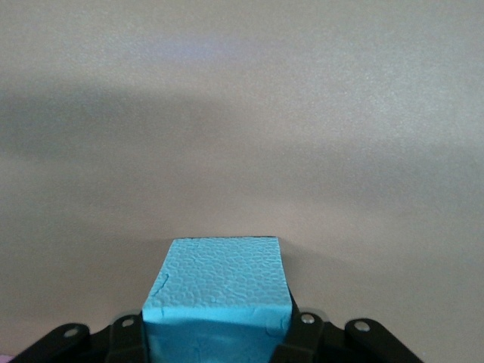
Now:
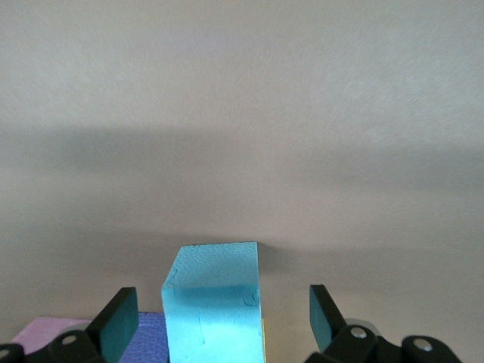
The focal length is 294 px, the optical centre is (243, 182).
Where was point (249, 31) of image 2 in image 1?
out of view
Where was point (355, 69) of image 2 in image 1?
[437, 71]
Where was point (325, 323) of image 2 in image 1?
on the gripper
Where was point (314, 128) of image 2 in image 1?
[371, 144]
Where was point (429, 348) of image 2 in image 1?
on the gripper
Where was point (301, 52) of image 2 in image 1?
[370, 39]
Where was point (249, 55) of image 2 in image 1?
[298, 33]
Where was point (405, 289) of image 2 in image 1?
[448, 352]
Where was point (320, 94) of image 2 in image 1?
[385, 100]
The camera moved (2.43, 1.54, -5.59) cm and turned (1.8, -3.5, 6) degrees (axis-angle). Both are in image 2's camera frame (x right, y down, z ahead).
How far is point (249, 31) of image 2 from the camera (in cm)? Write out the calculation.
Same point in image 1: out of view, so can't triangulate
Depth by eye ≈ 19.6 cm
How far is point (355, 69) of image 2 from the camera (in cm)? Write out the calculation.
Same point in image 1: (437, 71)
Lens distortion: small
With the camera's turn undone = (437, 71) rotated by (-1.8, 3.5, -6) degrees = (448, 56)
Parallax in x = 448 − 355 = 93 px
Pixels from centre = 448 − 243 = 205 px
Depth = (focal length × move right − pixels from centre × move ahead) / parallax = (294 × 2.43 − 205 × (-5.59)) / 93 = (714.42 − (-1145.95)) / 93 = 1860.37 / 93 = 20.0 cm
